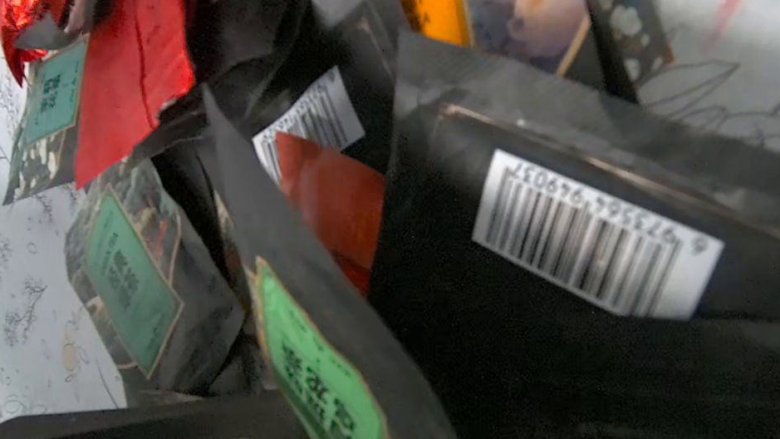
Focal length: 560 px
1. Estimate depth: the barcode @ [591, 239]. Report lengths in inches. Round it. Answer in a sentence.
The z-distance from the camera to the barcode @ [591, 239] is 4 in.
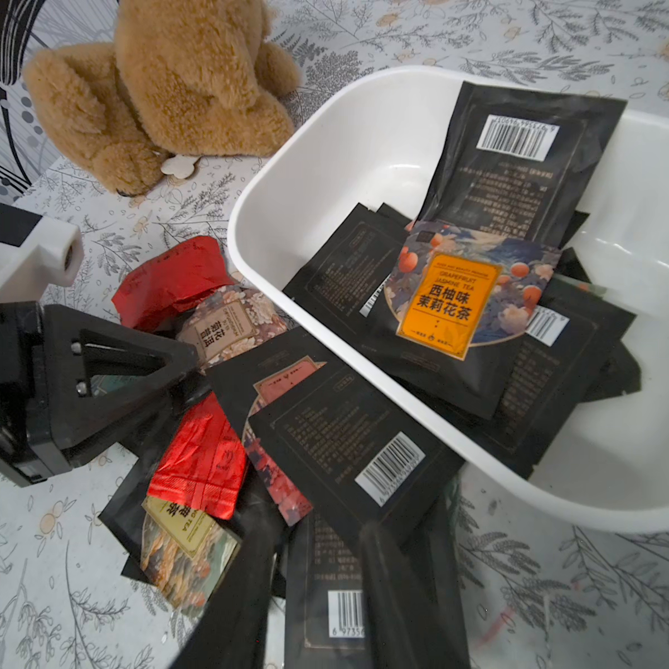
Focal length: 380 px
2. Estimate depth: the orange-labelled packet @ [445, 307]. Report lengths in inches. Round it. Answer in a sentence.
The z-distance from the camera to the orange-labelled packet @ [445, 307] is 8 in.
